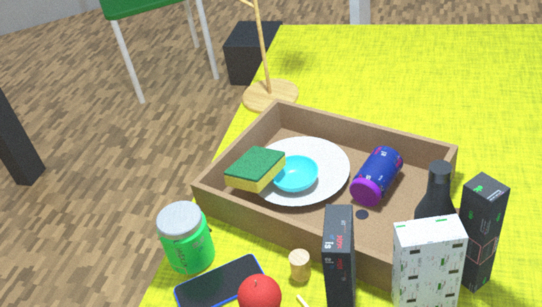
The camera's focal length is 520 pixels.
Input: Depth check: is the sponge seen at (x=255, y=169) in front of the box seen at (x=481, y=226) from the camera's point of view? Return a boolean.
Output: False
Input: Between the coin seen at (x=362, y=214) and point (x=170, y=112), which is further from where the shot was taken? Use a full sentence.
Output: As for point (x=170, y=112) and the coin seen at (x=362, y=214), the farther away is point (x=170, y=112).
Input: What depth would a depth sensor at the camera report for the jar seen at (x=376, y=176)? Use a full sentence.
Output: The estimated depth of the jar seen at (x=376, y=176) from the camera is 92.6 centimeters.
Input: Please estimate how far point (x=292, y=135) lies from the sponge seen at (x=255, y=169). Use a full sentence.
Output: A string stretched from point (x=292, y=135) to the sponge seen at (x=255, y=169) would measure 21.7 centimeters.
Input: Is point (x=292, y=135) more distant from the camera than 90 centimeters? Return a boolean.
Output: True
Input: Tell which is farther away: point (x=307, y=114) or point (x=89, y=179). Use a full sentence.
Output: Comparing point (x=307, y=114) with point (x=89, y=179), the object at greater depth is point (x=89, y=179).
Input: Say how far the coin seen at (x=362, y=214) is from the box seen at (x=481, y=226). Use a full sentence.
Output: The box seen at (x=481, y=226) lies at a distance from the coin seen at (x=362, y=214) of about 26.6 centimeters.
